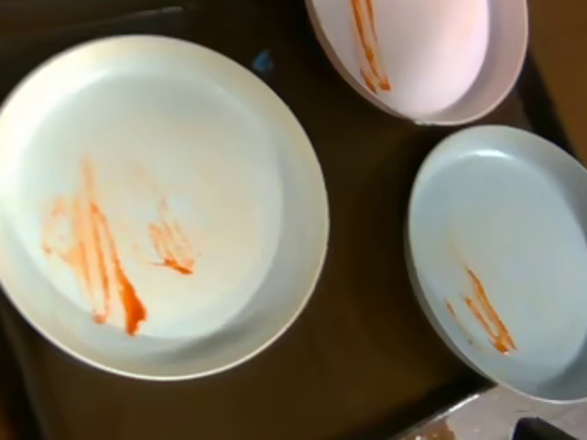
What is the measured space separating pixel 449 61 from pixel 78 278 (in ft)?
0.979

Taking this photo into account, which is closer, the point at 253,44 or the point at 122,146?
the point at 122,146

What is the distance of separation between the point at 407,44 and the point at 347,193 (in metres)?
0.122

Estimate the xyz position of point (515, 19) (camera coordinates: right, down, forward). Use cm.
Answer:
(16.0, -14.5, 43.7)

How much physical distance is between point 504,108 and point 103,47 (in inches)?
11.59

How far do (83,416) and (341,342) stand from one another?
0.497 feet

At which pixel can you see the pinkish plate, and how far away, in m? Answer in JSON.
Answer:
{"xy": [414, 19], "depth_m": 0.415}

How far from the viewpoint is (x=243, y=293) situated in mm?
312

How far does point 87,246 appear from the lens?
280 millimetres

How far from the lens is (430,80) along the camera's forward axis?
1.337 ft

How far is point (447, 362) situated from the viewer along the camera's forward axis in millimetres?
362

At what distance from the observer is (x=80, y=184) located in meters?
0.287

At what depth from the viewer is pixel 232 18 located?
14.27 inches

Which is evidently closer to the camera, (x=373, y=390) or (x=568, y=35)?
(x=373, y=390)

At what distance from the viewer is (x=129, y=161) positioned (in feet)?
0.988

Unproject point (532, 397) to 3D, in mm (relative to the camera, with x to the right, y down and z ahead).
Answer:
(147, 110, 358)

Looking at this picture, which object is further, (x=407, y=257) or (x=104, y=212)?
(x=407, y=257)

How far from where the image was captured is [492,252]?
39.2cm
